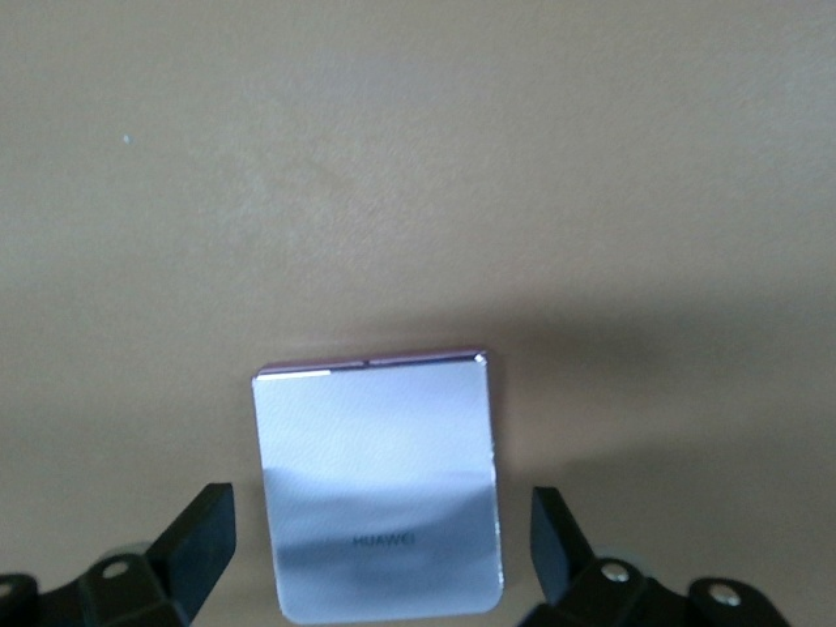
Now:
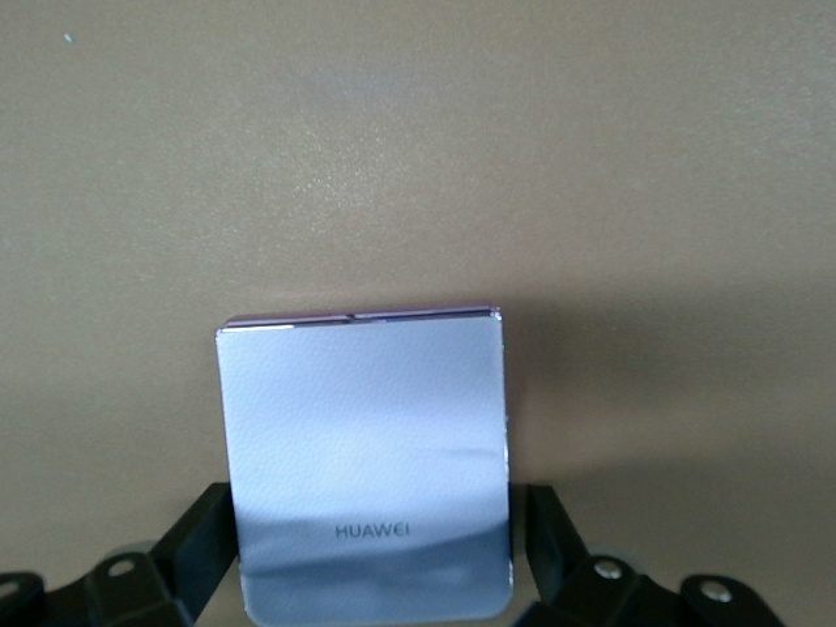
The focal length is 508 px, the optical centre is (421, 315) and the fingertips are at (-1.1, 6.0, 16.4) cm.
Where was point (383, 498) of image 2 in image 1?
[392, 512]
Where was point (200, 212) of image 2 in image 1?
[234, 277]
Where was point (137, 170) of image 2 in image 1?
[183, 243]
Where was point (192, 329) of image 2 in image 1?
[230, 373]
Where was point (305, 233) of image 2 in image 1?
[322, 291]
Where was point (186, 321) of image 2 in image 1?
[225, 367]
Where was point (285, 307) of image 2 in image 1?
[307, 353]
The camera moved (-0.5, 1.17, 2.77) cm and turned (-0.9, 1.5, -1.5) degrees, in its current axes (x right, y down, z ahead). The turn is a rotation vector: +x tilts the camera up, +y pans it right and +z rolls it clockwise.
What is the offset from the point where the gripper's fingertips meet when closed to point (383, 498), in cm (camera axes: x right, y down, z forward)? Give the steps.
In image 1: (392, 512)
Lens distortion: small
Without the rotation = (392, 512) rotated by (0.9, -1.5, 1.5) degrees = (374, 502)
Disparity in x = 374 − 383 = -9 px, too small to triangulate
Depth ≈ 13.0 cm
Right of the camera = (x − centre x) × depth ÷ focal length = (383 − 421) × 13.0 ÷ 508 = -1.0 cm
Down from the camera = (y − centre y) × depth ÷ focal length = (498 − 315) × 13.0 ÷ 508 = 4.7 cm
Offset = (right, down, depth) − fingertips = (-1.0, 4.7, 13.0) − (-1.1, 6.0, 16.4) = (0.1, -1.3, -3.4) cm
Between the fingers? maybe
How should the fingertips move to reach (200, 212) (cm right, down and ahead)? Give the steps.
In image 1: (234, 277)
Lens distortion: small
Without the rotation = (234, 277) rotated by (0.9, -1.5, 1.5) degrees = (220, 263)
Disparity in y = 263 − 212 = 51 px
Pixels from centre = 263 − 315 = -52 px
Depth = (focal length × move down − pixels from centre × move ahead) ÷ disparity = (508 × 1.17 − (-52) × 2.77) ÷ 51 = (594.36 − (-144.04)) ÷ 51 = 738.4 ÷ 51 = 14.5 cm
Right of the camera = (x − centre x) × depth ÷ focal length = (200 − 421) × 14.5 ÷ 508 = -6.3 cm
Down from the camera = (y − centre y) × depth ÷ focal length = (212 − 315) × 14.5 ÷ 508 = -2.9 cm
Offset = (right, down, depth) − fingertips = (-6.3, -2.9, 14.5) − (-1.1, 6.0, 16.4) = (-5.2, -8.9, -1.9) cm
Between the fingers? no
